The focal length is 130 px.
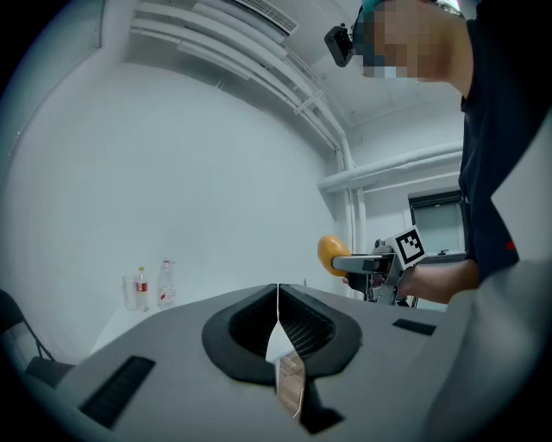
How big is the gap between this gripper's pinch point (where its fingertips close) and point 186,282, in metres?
0.881

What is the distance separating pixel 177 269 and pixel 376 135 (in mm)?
2939

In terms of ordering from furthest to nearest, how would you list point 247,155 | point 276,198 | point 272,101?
point 272,101
point 276,198
point 247,155

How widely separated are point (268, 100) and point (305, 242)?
2016mm

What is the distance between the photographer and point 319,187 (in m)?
1.934

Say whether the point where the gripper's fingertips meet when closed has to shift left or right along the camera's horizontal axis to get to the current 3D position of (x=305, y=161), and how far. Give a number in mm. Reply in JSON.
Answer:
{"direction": "right", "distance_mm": 417}

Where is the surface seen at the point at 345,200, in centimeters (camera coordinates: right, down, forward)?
(105.9, -29.6, 186.3)

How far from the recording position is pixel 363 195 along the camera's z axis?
170.2 cm

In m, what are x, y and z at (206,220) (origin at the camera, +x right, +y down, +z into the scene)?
(-0.481, 0.005, 0.830)

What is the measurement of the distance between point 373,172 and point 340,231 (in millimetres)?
1089

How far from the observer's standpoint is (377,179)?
1428mm

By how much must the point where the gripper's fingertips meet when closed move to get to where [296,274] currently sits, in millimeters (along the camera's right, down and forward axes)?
(203, 546, 1233)

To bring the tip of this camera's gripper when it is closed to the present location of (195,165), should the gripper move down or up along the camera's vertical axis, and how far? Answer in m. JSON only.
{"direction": "up", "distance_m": 0.446}

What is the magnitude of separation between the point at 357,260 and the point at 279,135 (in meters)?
1.733

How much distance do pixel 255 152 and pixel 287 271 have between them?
1240 mm

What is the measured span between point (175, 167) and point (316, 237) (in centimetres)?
167.0

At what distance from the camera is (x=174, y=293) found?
1.913 feet

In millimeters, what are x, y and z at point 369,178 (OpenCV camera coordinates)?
(1216, -546, 1455)

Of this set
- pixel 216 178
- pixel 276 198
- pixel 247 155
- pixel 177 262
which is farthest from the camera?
pixel 276 198

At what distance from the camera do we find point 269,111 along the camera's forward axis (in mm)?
1435

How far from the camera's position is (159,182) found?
641mm

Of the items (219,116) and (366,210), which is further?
(366,210)

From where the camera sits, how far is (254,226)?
42.77 inches

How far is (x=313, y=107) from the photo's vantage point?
151.1 cm

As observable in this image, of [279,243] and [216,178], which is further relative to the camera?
[279,243]

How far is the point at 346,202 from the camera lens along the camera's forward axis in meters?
1.841

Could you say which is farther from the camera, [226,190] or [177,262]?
[226,190]
